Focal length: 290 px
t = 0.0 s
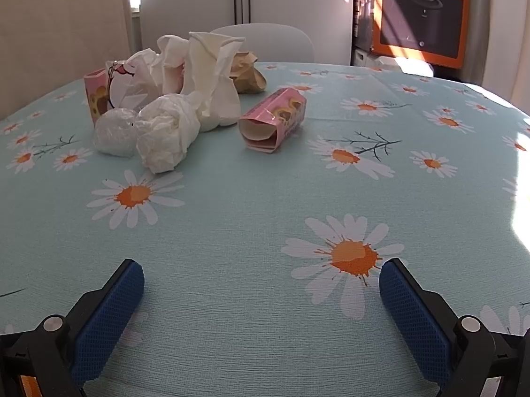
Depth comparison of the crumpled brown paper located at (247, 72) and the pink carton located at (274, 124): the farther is the crumpled brown paper.
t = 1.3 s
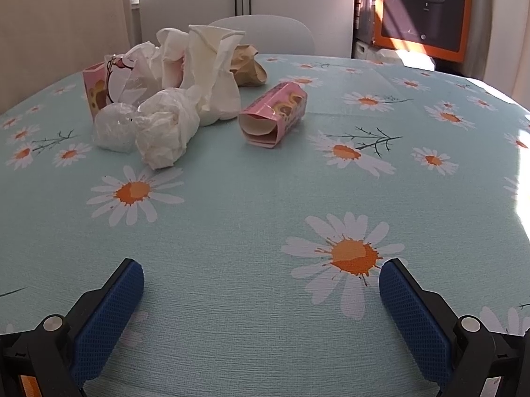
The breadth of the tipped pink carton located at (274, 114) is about 35 mm.
